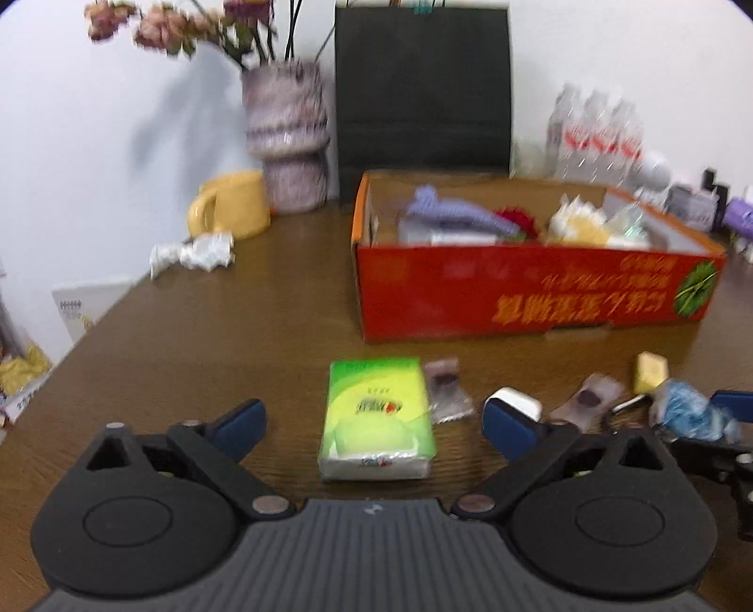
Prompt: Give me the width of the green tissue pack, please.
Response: ~4.8 cm

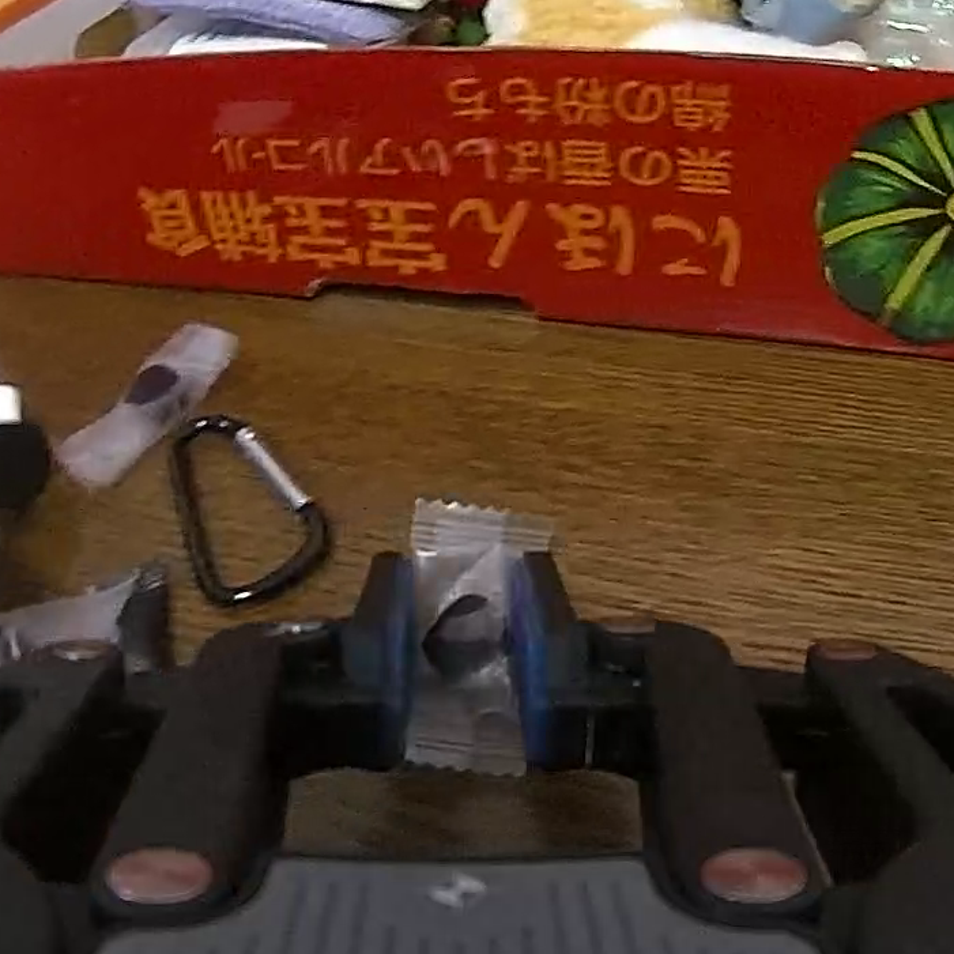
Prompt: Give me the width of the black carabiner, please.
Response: ~2.6 cm

